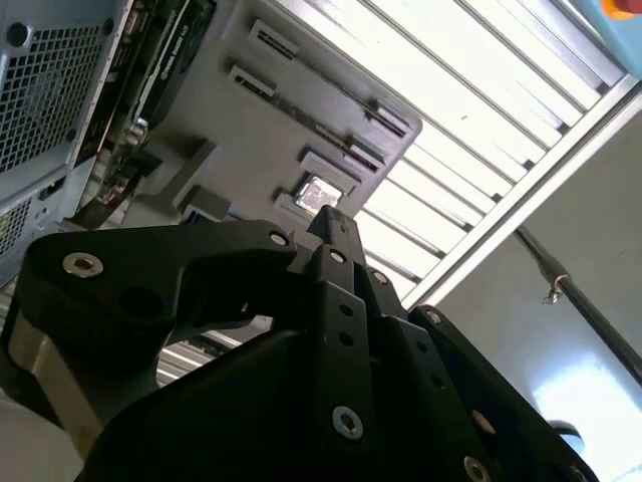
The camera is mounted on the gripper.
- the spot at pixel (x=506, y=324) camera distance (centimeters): 143.1
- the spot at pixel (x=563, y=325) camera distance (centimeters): 143.7
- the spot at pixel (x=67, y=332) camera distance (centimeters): 6.6
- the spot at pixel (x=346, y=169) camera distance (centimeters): 35.4
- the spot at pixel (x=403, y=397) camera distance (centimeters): 7.8
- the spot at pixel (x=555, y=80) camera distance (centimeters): 32.5
